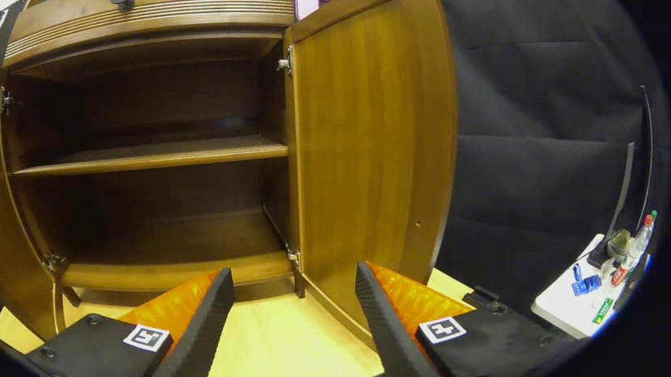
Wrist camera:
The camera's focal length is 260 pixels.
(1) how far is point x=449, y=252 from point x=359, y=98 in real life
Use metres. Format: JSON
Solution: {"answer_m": 1.038}
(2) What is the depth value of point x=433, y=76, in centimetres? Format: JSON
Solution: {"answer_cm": 16.9}
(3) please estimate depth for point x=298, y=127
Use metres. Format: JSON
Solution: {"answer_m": 0.382}
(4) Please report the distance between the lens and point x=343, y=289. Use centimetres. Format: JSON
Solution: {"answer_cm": 36.0}
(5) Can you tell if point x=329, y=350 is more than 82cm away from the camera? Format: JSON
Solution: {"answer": false}
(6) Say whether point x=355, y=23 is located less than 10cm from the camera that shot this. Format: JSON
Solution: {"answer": false}
